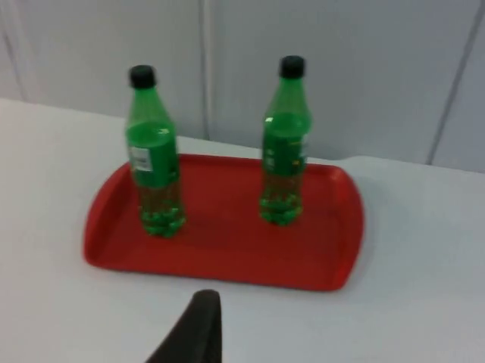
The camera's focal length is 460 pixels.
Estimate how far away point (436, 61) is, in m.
0.65
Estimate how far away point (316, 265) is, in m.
0.60
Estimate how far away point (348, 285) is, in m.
0.58
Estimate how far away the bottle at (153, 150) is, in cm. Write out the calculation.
Physical span ~ 5.6 cm
Edge pixels: (129, 154), (175, 147)
Span in the image = sqrt((175 - 129)**2 + (154 - 147)**2) = 47 px
Distance = focal length * physical span / span in the image = 460 * 5.6 / 47 = 54.8 cm
